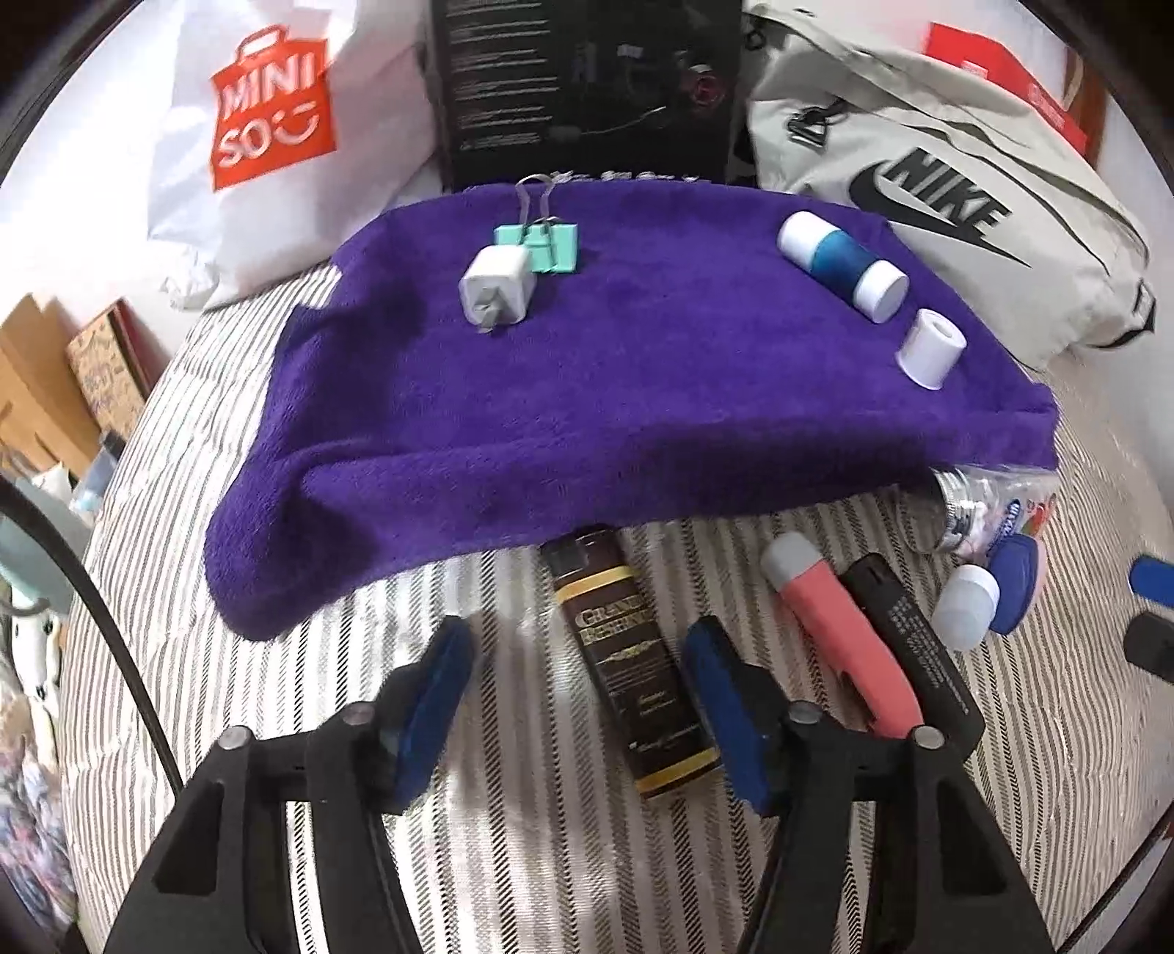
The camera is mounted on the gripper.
In a depth map from this camera where larger values mean farther, would the teal binder clip have a smaller value than the dark brown Grand Reserve lighter?
no
If each object's y is its pixel distance from the top edge of the image, which is farther from zero, the teal binder clip or the dark brown Grand Reserve lighter?
the dark brown Grand Reserve lighter
